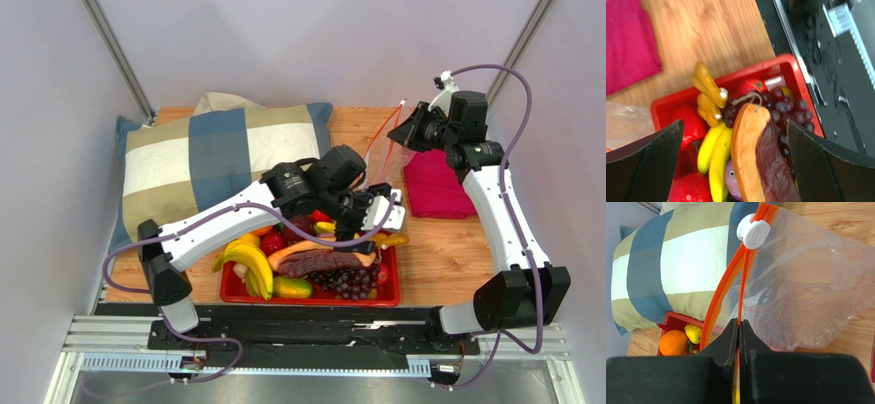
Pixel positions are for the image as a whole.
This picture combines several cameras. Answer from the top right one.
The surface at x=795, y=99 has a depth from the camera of 344 mm.
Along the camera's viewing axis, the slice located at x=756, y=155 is 239 mm out.
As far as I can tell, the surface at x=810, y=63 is 382 mm from the camera.
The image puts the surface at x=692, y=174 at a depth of 316 mm.
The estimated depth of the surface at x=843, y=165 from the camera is 67 mm.
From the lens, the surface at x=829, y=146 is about 94 mm away.
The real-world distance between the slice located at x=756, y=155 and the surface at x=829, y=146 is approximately 155 mm.
